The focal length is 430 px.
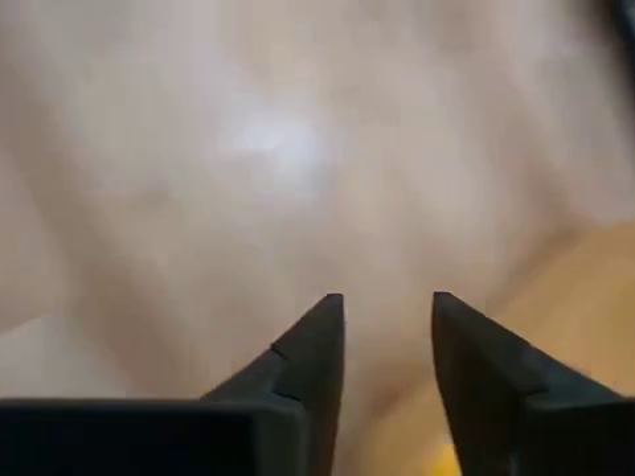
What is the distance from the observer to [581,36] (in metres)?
0.261

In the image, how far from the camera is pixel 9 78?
0.729 feet

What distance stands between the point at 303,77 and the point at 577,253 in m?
0.200

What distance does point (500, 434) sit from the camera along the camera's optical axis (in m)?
0.064

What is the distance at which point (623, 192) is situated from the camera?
266mm

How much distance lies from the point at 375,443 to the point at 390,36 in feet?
0.763

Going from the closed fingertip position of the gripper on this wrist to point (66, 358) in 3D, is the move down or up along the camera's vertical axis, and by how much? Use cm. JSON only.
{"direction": "down", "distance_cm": 4.4}

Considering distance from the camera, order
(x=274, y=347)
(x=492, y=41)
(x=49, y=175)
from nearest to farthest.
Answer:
(x=274, y=347) → (x=49, y=175) → (x=492, y=41)

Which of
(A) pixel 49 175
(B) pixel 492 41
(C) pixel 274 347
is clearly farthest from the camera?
(B) pixel 492 41

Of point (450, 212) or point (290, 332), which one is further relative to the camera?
point (450, 212)

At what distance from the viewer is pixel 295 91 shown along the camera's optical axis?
240mm

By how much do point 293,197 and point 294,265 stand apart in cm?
3.8

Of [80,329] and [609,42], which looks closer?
[80,329]

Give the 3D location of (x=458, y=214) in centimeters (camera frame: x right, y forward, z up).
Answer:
(8.5, 25.3, 1.4)

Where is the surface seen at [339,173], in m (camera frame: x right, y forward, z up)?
(0.013, 0.244, 0.036)

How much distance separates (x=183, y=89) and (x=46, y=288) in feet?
0.411

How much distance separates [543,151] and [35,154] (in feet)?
0.940

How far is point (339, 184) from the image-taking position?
24.4cm

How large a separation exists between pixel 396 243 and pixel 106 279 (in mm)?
158

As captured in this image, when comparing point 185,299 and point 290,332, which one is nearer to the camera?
point 290,332

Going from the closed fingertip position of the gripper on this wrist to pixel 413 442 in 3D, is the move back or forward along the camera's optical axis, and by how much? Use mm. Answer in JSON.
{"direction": "forward", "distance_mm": 85}

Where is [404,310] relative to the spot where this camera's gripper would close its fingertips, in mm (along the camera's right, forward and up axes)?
(34, 142, -24)

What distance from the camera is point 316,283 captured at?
9.58 inches

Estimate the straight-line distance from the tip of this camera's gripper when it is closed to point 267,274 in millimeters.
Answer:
139

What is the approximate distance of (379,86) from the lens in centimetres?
24.6

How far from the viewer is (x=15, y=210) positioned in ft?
0.734

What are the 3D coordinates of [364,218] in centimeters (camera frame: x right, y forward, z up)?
(2.7, 24.6, 1.1)
